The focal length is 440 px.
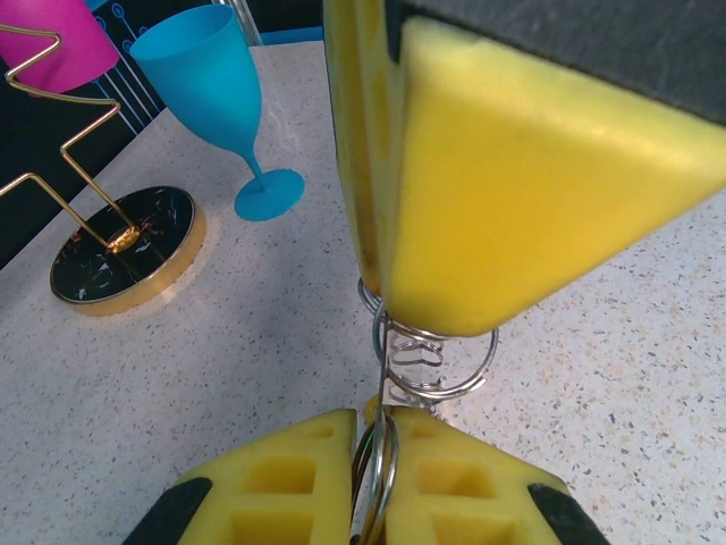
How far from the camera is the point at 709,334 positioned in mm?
255

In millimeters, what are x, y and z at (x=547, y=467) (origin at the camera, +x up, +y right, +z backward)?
(-104, 99, -234)

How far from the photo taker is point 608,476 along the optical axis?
0.737 ft

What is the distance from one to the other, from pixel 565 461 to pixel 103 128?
2.119 ft

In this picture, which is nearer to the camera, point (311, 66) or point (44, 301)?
point (44, 301)

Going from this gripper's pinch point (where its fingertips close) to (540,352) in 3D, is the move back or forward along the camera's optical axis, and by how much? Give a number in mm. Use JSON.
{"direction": "forward", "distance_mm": 182}

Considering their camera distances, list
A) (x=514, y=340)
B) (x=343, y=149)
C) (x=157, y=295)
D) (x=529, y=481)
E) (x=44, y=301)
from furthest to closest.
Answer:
(x=44, y=301) → (x=157, y=295) → (x=514, y=340) → (x=343, y=149) → (x=529, y=481)

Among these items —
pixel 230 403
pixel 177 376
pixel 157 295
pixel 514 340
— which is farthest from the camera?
pixel 157 295

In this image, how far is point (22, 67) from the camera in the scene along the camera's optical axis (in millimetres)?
330

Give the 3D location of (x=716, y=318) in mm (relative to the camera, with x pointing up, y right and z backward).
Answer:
(-28, 210, -260)

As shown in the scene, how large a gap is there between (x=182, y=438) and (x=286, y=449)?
268 millimetres

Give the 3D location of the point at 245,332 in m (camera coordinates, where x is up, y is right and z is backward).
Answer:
(-0.047, -0.092, -0.346)

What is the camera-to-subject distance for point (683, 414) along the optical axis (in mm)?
233

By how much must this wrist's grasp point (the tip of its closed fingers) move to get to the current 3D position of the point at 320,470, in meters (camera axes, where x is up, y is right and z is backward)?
(0.003, -0.008, 0.024)

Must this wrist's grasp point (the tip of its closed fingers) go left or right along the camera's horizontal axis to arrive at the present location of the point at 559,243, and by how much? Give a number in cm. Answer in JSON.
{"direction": "right", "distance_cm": 2.0}

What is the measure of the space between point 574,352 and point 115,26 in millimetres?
669

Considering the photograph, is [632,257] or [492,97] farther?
[632,257]

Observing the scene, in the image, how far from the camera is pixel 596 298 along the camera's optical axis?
0.944ft

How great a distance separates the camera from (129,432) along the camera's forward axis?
0.315m

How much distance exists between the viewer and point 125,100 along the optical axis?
23.85 inches

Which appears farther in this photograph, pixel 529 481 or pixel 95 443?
pixel 95 443

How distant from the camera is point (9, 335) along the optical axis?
414 millimetres

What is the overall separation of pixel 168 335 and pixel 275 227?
0.133 meters

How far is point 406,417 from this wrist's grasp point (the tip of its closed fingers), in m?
0.013

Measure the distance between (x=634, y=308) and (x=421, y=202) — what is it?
11.22 inches

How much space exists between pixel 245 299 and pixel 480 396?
20.4 centimetres

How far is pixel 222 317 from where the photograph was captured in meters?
0.362
